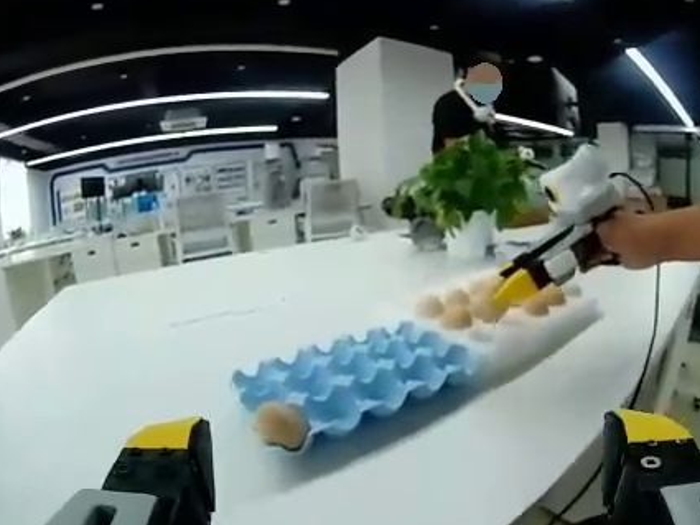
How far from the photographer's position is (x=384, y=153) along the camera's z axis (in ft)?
11.083

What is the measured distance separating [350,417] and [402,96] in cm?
361.9

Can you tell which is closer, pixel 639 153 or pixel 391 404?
pixel 391 404

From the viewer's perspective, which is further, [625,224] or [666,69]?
[666,69]

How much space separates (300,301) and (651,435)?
2.116ft

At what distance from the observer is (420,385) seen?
0.304 meters

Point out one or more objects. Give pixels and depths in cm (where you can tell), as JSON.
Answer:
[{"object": "white table", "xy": [109, 367]}, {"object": "white tray", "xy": [564, 323], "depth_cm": 42.3}, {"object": "blue egg tray", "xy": [358, 376]}]

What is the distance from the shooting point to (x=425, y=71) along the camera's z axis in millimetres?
3383

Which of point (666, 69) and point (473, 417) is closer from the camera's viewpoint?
point (473, 417)

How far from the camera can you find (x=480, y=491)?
0.681 ft

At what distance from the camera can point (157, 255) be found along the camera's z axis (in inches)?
95.46

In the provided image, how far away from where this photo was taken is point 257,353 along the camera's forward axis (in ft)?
1.576

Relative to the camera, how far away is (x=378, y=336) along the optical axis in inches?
16.80

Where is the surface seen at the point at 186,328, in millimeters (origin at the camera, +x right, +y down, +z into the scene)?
(-296, 116, 574)

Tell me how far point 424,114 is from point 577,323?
3493 mm

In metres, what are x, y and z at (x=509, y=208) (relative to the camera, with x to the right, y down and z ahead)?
(0.414, -0.143, 0.837)

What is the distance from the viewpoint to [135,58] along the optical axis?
2914 mm

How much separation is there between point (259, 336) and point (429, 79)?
12.173ft
